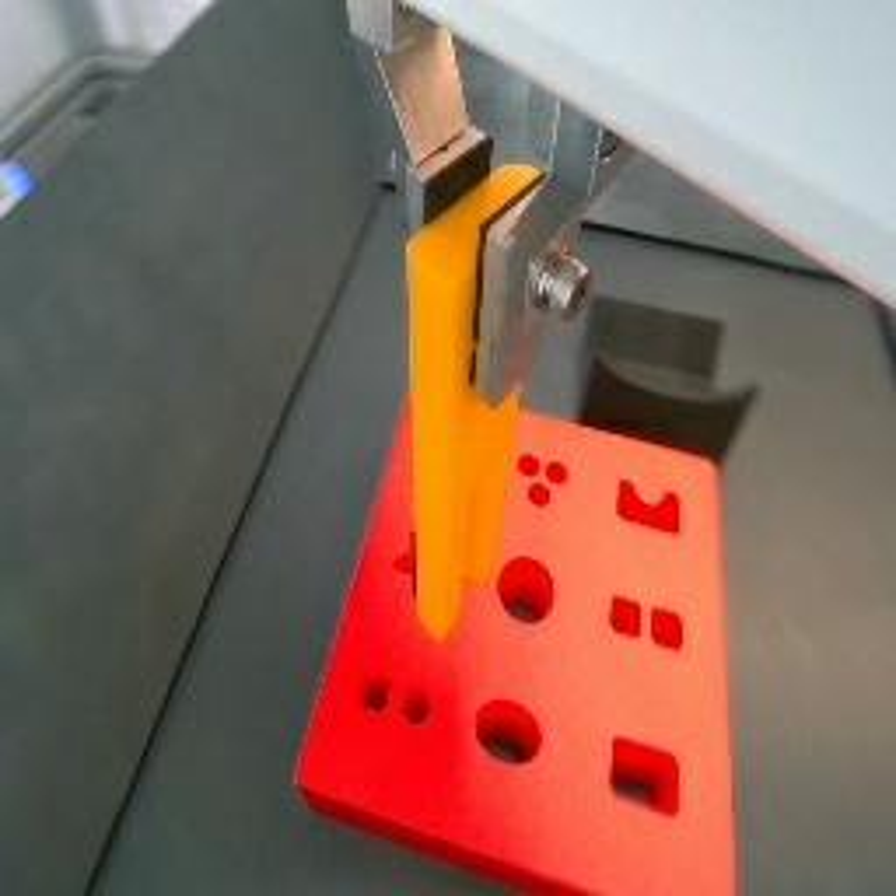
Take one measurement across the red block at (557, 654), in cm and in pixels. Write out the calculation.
True size ≈ 23.3 cm
Opposite edges: (334, 654), (722, 654)
Size in pixels = 722 − 334 = 388 px
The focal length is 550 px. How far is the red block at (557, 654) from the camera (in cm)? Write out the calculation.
Depth = focal length × true size / size in pixels = 550 × 23.3 / 388 = 33.0 cm
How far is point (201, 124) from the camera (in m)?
0.459
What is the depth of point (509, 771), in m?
0.296
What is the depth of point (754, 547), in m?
0.417
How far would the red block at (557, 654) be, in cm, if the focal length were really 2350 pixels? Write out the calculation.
Depth = focal length × true size / size in pixels = 2350 × 23.3 / 388 = 141.1 cm
